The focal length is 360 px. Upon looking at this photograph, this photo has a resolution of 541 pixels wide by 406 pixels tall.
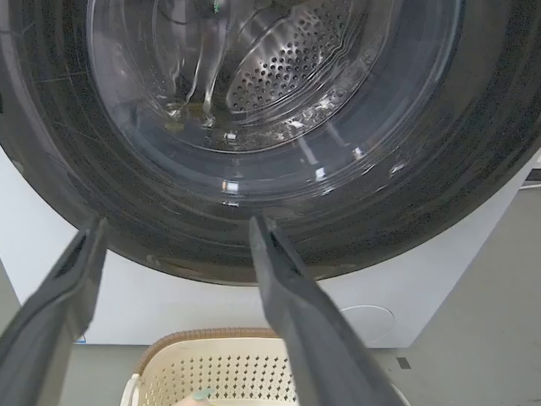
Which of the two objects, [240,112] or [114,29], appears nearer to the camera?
[114,29]

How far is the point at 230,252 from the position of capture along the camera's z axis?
389 mm

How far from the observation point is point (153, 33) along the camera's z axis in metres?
0.311

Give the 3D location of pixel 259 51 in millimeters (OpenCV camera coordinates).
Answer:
(-12, -147, 355)

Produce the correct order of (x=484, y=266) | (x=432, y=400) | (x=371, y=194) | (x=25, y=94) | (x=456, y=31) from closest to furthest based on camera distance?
(x=25, y=94)
(x=456, y=31)
(x=371, y=194)
(x=432, y=400)
(x=484, y=266)

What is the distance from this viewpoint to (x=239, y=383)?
511 mm

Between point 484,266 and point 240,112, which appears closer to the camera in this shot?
point 240,112

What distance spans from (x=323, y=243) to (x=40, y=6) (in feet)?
1.109

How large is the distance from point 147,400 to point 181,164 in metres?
0.284

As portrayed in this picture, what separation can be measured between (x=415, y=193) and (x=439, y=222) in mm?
43

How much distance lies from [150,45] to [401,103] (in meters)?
0.246

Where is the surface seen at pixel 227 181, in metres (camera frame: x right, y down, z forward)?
(-0.049, -0.023, 0.400)

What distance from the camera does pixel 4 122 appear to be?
10.40 inches

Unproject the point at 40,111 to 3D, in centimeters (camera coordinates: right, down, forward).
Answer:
(-19.8, -8.0, 27.6)

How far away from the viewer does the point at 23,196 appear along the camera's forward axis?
0.345 m

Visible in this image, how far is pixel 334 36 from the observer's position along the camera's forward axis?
0.360 m

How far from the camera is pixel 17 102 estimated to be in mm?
264

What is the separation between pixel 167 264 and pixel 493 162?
0.326 meters

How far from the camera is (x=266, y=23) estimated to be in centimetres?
34.0

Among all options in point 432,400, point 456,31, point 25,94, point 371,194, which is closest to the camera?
point 25,94

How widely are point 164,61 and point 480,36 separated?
26.2 centimetres

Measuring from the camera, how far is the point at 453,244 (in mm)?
492
